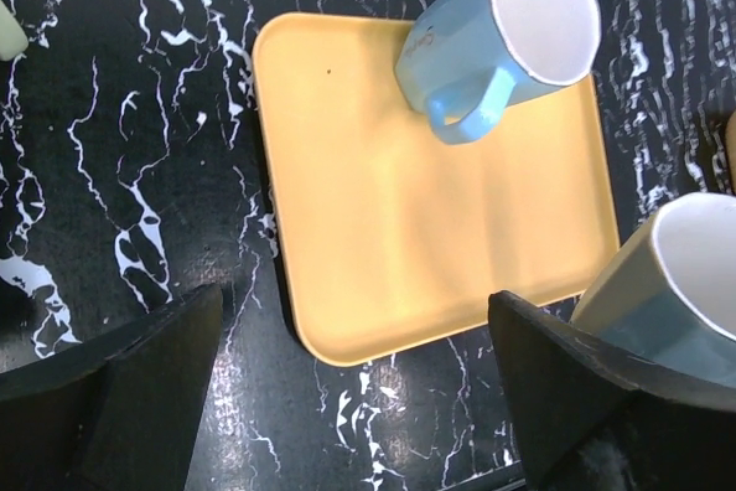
Question: If the white mug at (674, 299) slid into the pale blue mug at (512, 35), which way would the pale blue mug at (512, 35) get knocked from the camera's view, right or left?
Answer: left

Question: If you extend the line from the white mug at (674, 299) through the handle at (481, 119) beyond the handle, does it keep heading right or left horizontally?
Answer: left

Question: Swinging the camera to the right, is the handle lost from view earlier or later than the middle of the current shot?
Answer: later

